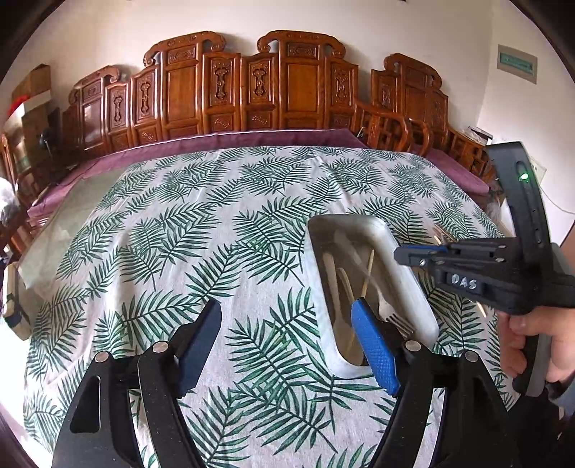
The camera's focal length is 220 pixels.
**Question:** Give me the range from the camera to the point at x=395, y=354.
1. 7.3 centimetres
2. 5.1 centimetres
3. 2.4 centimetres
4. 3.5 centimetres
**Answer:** 1. 7.3 centimetres

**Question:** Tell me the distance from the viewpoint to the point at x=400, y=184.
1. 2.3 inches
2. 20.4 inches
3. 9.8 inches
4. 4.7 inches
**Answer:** 2. 20.4 inches

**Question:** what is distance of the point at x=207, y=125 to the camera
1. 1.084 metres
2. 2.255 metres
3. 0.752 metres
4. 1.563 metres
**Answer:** 1. 1.084 metres

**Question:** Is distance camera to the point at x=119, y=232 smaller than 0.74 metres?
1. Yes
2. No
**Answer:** 1. Yes

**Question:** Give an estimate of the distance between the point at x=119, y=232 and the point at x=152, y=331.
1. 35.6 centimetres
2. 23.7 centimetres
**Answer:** 2. 23.7 centimetres

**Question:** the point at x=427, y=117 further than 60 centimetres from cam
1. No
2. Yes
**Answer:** 2. Yes

